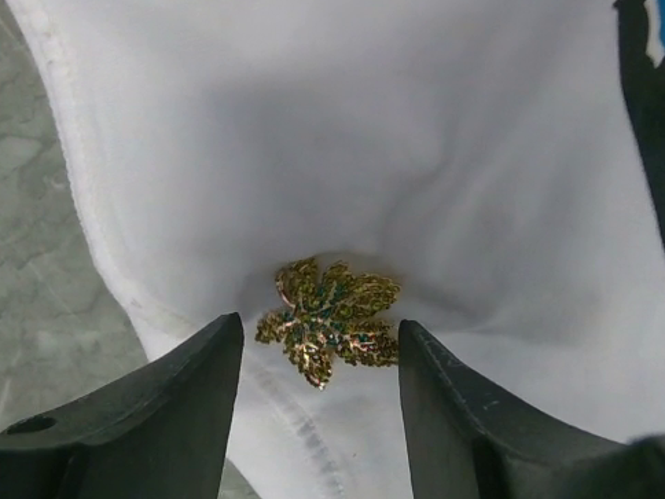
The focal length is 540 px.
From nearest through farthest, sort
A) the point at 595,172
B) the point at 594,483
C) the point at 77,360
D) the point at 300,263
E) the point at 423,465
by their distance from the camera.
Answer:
the point at 594,483, the point at 423,465, the point at 595,172, the point at 300,263, the point at 77,360

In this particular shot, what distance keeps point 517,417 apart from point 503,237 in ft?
0.217

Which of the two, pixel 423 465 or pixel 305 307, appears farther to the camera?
pixel 305 307

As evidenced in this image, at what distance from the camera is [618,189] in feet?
0.418

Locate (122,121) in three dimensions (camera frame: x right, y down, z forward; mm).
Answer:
(-52, -31, 133)

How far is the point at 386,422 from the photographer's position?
0.570 feet

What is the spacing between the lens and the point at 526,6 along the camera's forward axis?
0.111 m

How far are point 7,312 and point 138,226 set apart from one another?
0.060 meters

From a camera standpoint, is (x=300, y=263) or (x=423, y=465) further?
(x=300, y=263)

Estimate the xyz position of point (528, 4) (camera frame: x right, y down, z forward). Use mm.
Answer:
(40, -51, 111)

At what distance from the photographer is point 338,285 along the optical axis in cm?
14.6

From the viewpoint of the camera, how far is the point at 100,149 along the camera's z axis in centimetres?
13.8

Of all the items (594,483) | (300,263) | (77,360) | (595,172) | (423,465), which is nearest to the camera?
(594,483)

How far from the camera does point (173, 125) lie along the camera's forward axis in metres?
0.132

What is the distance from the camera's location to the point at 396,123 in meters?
0.126

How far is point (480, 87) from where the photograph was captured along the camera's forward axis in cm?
12.0

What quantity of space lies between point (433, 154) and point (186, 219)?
67 millimetres

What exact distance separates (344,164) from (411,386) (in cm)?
5.5

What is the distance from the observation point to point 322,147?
0.131 metres

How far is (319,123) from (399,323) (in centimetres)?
6.1

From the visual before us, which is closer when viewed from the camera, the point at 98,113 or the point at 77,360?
the point at 98,113

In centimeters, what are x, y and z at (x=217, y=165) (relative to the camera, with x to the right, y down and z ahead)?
(-2.9, -2.1, 13.6)

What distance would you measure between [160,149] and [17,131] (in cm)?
3.8
